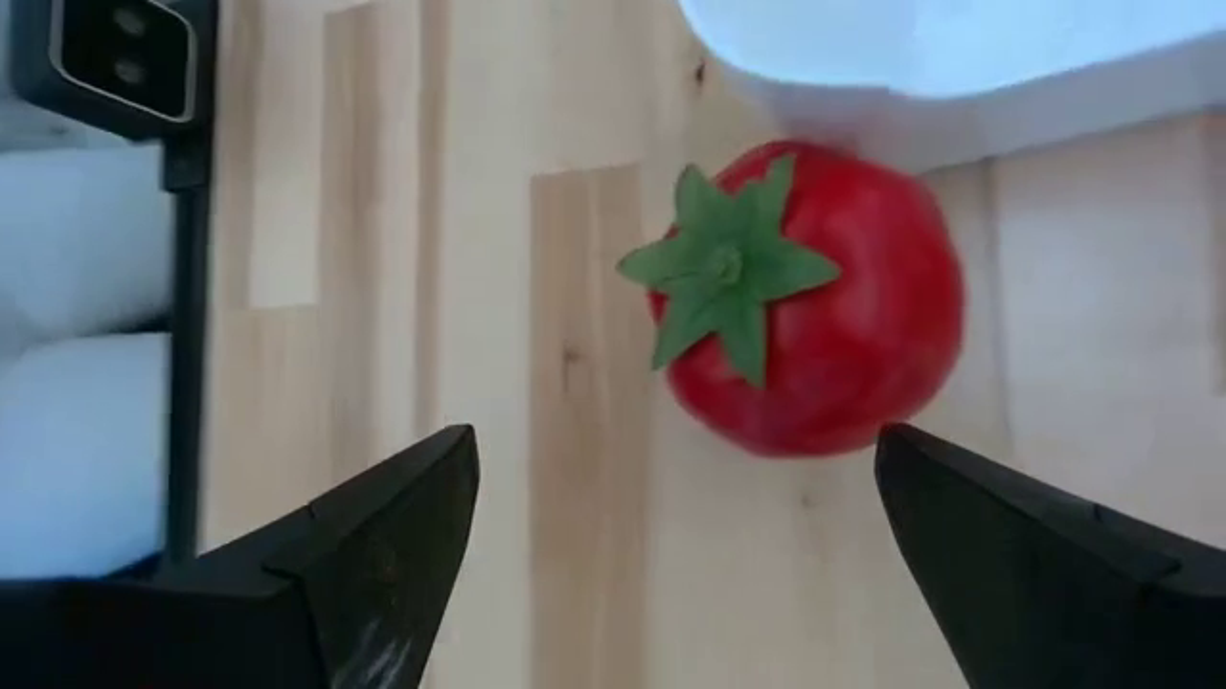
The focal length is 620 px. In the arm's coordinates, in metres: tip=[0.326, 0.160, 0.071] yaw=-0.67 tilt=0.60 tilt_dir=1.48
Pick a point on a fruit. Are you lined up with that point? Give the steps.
Fruit: at (803, 297)
Where the gripper would land if lowered straight down: (708, 448)
Offset right in the image ≈ 0.022 m
Offset up in the image ≈ 0.027 m
Image right, in the arm's axes = (cos(yaw), sin(yaw)) = (cos(-0.67), sin(-0.67)) = (0.784, -0.621)
Image up, in the arm's axes = (-sin(yaw), cos(yaw)) = (0.621, 0.784)
Move = offset right * image right + offset up * image up = 0.022 * (0.784, -0.621) + 0.027 * (0.621, 0.784) = (0.034, 0.008) m
New position = tip + move = (0.326, 0.160) + (0.034, 0.008) = (0.360, 0.168) m
Length of the move = sqrt(0.034^2 + 0.008^2) = 0.035 m
Lined up (within 0.02 m)? 0.035 >= 0.02, so no
